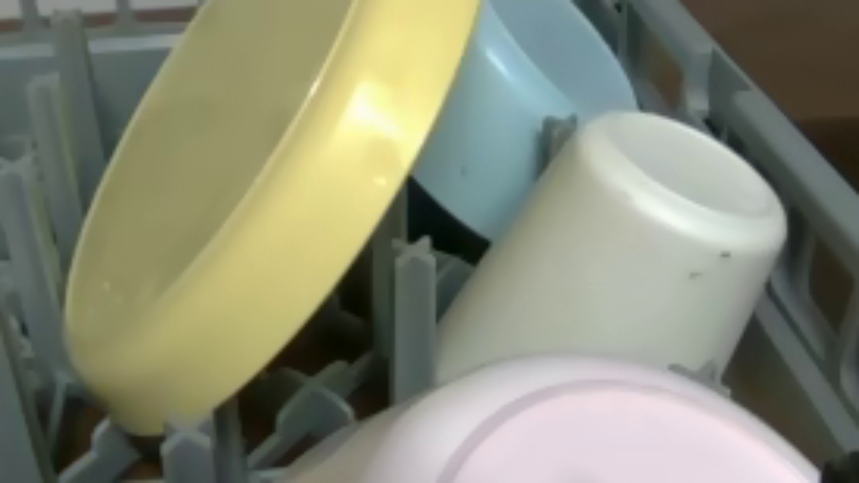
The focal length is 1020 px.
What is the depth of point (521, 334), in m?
0.26
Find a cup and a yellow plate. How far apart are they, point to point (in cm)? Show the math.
Cup: pixel (622, 274), depth ≈ 24.3 cm
Yellow plate: pixel (293, 98), depth ≈ 23.0 cm
Difference across the image ≈ 8.8 cm
Depth difference = 24.3 − 23.0 = 1.3 cm
Total distance = √(difference across the image² + depth difference²) = √(8.8² + 1.3²) = 8.9 cm
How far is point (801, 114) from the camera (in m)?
0.48
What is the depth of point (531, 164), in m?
0.32
